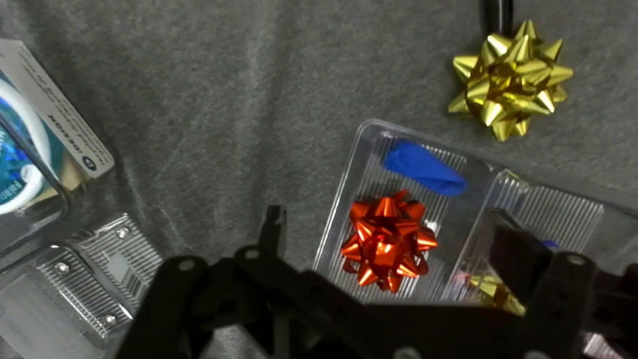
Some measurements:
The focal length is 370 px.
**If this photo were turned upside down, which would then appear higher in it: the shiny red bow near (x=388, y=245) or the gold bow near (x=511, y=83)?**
The shiny red bow

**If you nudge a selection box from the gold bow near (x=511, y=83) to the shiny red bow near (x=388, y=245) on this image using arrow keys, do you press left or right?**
Left

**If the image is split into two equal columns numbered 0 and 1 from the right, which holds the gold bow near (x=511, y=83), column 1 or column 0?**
Column 0

